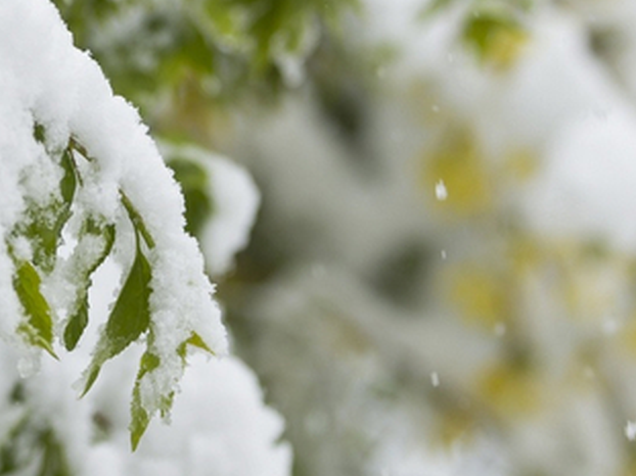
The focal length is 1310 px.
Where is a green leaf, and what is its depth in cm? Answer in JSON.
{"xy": [123, 317], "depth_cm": 42.1}
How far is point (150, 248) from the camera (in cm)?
42.9
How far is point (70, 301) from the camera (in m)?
0.425
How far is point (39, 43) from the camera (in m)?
0.423
